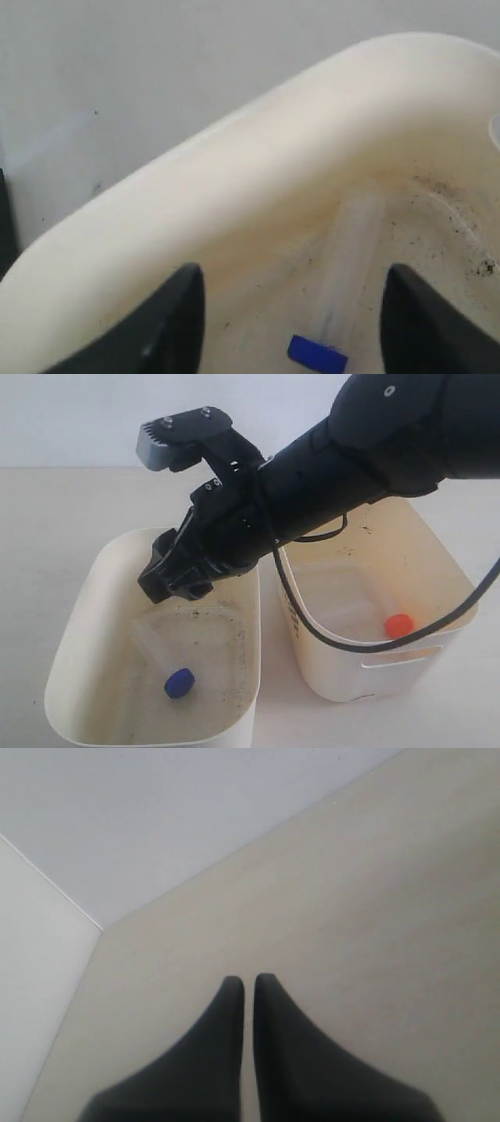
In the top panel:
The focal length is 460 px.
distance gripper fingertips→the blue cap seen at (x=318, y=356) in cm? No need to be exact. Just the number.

18

